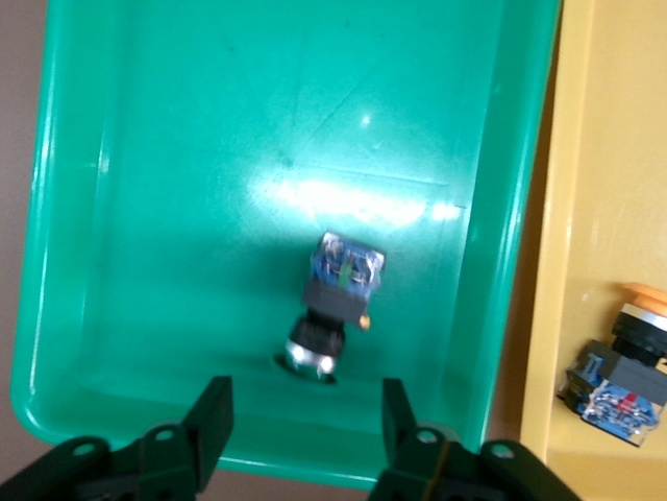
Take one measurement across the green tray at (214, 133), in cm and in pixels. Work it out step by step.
True size ≈ 24.7 cm
Edge pixels: (31, 202), (516, 249)
Apparent size = √((516 - 31)² + (249 - 202)²) = 487 px
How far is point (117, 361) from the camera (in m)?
0.232
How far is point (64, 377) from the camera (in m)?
0.225
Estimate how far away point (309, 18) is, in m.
0.222
